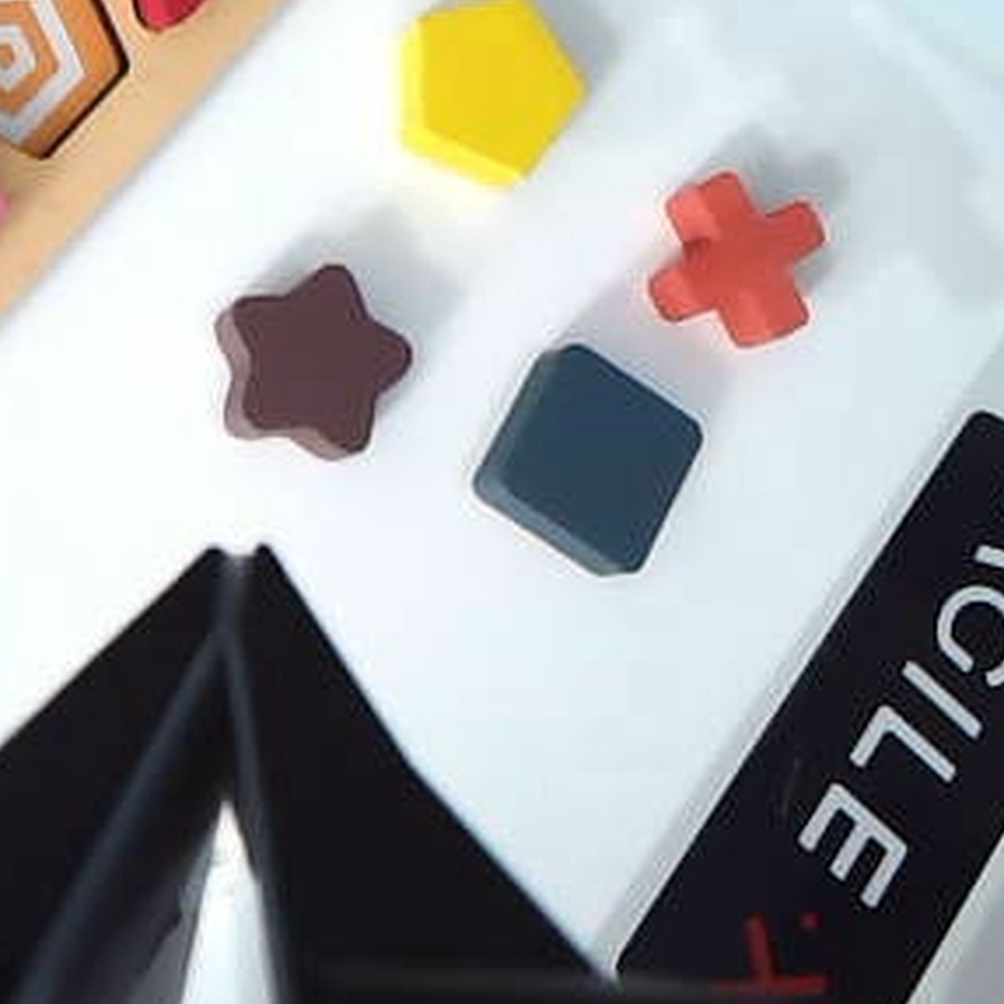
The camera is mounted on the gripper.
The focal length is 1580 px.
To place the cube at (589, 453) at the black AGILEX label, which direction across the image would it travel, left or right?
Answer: right
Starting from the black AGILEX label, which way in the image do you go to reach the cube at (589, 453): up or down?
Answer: up
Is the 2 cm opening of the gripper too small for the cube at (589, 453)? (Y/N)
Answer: Y
